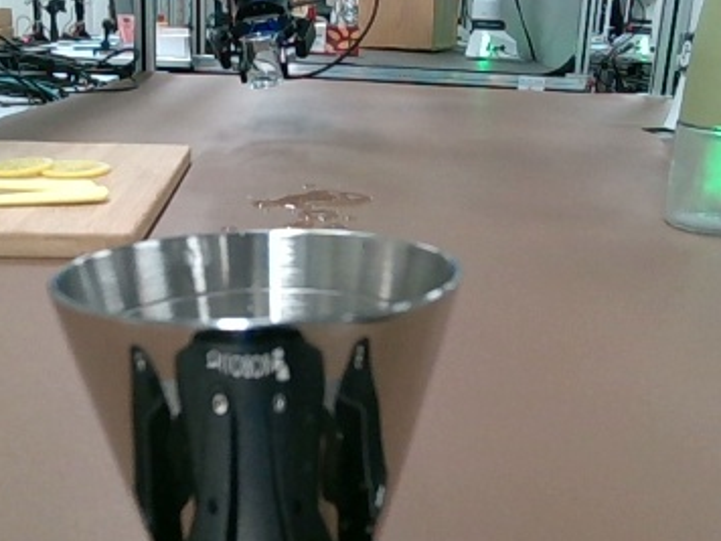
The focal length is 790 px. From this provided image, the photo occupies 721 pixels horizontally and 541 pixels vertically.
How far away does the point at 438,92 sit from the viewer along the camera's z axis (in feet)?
5.419

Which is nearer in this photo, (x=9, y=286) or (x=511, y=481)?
(x=511, y=481)

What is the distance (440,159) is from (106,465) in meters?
0.654

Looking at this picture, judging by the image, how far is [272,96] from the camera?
1.424 m

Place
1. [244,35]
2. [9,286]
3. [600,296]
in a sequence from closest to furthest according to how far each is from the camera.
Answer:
[9,286], [600,296], [244,35]

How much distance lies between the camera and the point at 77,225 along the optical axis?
495mm

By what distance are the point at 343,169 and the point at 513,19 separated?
2459 millimetres

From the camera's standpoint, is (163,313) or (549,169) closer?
(163,313)

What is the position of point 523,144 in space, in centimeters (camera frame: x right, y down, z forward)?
(20.8, -16.1, 100.0)

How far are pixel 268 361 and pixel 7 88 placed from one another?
4.355 ft

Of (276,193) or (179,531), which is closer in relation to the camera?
(179,531)

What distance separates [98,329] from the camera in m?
0.085

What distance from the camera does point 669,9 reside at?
171.8cm

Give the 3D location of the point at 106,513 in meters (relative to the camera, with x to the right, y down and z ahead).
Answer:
(-0.081, 0.077, 0.251)

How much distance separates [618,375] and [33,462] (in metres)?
0.254

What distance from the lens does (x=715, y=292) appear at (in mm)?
487

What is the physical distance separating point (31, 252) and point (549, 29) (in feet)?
8.508

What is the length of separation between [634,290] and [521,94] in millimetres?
1289

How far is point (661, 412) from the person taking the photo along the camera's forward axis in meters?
0.336

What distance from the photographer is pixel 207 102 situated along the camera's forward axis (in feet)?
4.199

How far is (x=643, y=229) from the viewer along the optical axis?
24.58 inches

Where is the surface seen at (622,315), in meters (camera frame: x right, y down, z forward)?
(0.147, 0.025, 0.445)

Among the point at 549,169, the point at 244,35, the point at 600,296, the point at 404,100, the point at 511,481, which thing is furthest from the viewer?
the point at 404,100
